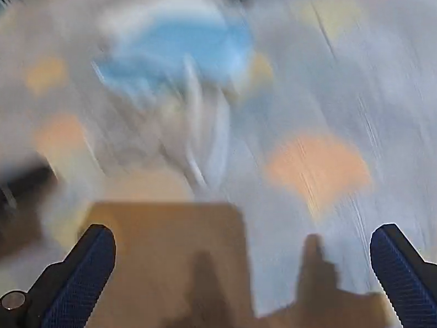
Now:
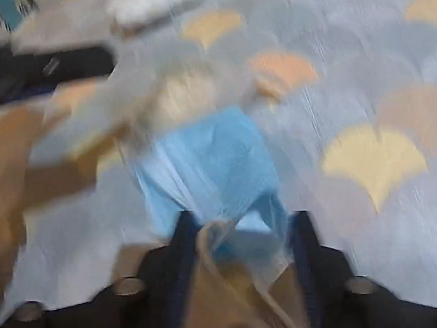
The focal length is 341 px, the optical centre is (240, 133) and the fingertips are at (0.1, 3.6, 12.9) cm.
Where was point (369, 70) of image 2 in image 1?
[428, 175]
